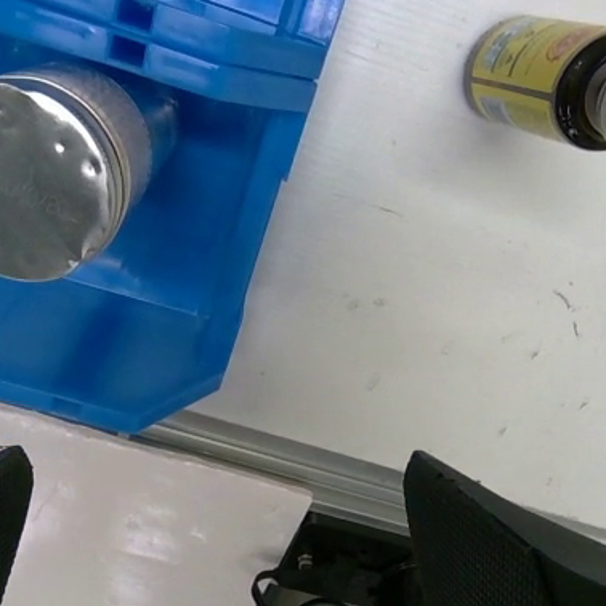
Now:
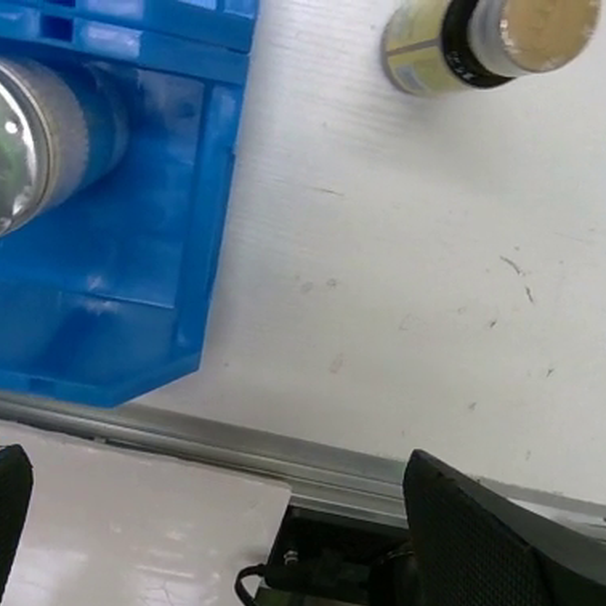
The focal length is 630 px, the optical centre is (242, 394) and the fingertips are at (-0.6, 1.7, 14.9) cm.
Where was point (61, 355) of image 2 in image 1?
[86, 371]
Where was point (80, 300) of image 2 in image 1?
[104, 300]
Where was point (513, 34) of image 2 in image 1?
out of view
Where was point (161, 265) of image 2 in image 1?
[196, 272]
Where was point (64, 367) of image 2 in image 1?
[90, 388]
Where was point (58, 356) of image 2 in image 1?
[83, 373]
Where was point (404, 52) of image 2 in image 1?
[498, 87]
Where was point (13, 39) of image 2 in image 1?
[81, 57]
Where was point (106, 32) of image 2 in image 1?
[178, 62]
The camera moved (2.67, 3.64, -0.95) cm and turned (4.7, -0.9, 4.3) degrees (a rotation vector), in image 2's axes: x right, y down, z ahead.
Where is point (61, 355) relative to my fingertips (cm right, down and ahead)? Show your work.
In image 1: (86, 371)
Lens distortion: small
With the camera's turn undone = (86, 371) rotated by (-4.7, 0.9, -4.3) degrees = (97, 434)
Parallax in y = 434 - 355 = 79 px
Pixels from centre = 434 - 394 = 40 px
Depth = (focal length * move down - pixels from centre * move ahead) / parallax = (630 * 3.64 - 40 * (-0.95)) / 79 = (2293.2 - (-38)) / 79 = 2331.2 / 79 = 29.5 cm
Right of the camera = (x - centre x) * depth / focal length = (61 - 242) * 29.5 / 630 = -8.5 cm
Down from the camera = (y - centre y) * depth / focal length = (355 - 394) * 29.5 / 630 = -1.8 cm
Offset = (right, down, depth) - fingertips = (-8.5, -1.8, 29.5) - (-0.6, 1.7, 14.9) = (-7.9, -3.5, 14.6) cm
Would closing now pinch that exact spot? no
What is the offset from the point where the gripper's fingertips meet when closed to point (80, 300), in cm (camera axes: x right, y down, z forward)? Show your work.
In image 1: (104, 300)
Lens distortion: small
With the camera's turn undone = (104, 300) rotated by (-4.7, 0.9, -4.3) degrees = (111, 363)
Parallax in y = 363 - 300 = 63 px
Pixels from centre = 363 - 394 = -31 px
Depth = (focal length * move down - pixels from centre * move ahead) / parallax = (630 * 3.64 - (-31) * (-0.95)) / 63 = (2293.2 - 29.45) / 63 = 2263.75 / 63 = 35.9 cm
Right of the camera = (x - centre x) * depth / focal length = (80 - 242) * 35.9 / 630 = -9.2 cm
Down from the camera = (y - centre y) * depth / focal length = (300 - 394) * 35.9 / 630 = -5.4 cm
Offset = (right, down, depth) - fingertips = (-9.2, -5.4, 35.9) - (-0.6, 1.7, 14.9) = (-8.6, -7.1, 21.0) cm
Would closing now pinch that exact spot? no
